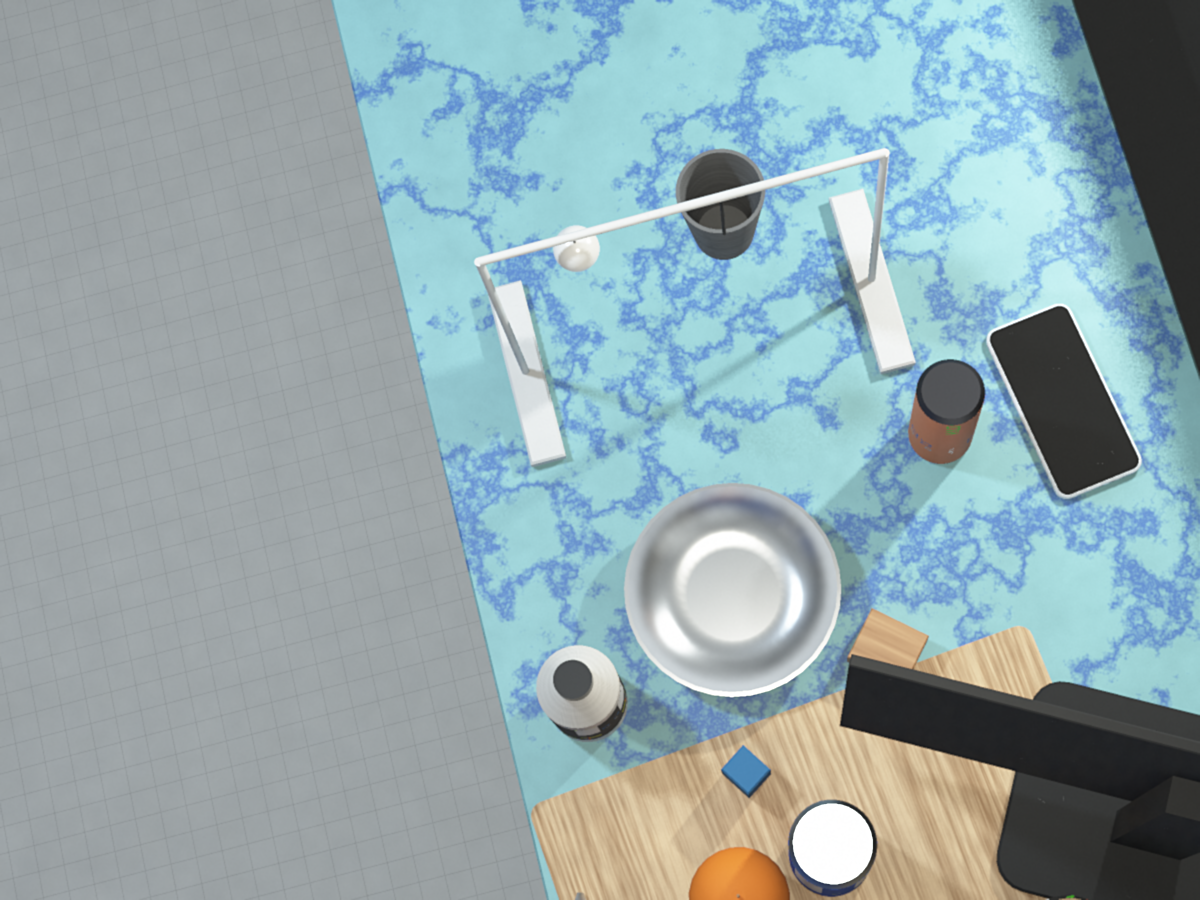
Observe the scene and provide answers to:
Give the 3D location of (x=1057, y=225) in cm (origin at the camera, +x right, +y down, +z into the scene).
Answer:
(38.6, -19.0, 187.3)

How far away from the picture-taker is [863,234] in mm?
1874

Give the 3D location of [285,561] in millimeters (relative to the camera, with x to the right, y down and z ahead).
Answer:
(-382, 136, 2695)

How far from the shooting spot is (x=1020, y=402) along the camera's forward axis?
72.06 inches

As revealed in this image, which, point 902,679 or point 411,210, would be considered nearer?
point 902,679

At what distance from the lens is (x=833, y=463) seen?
6.036 ft

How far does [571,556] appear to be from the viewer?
1840 mm

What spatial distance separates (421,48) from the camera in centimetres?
196.4

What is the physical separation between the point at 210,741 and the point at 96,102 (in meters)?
0.847

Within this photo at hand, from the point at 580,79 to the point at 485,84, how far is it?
0.275 feet

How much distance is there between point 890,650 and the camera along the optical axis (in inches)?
69.79

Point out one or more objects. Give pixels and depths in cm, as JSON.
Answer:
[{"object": "block", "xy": [889, 641], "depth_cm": 177.4}, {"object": "phone", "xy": [1063, 401], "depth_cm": 182.7}]

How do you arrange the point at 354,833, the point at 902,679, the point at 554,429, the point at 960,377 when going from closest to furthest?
the point at 902,679
the point at 960,377
the point at 554,429
the point at 354,833

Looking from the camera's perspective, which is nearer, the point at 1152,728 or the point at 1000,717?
the point at 1000,717

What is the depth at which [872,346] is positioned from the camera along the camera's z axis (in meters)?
1.855

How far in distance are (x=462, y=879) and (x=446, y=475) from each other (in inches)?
33.97

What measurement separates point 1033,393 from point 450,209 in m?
0.522

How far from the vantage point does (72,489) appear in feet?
8.994
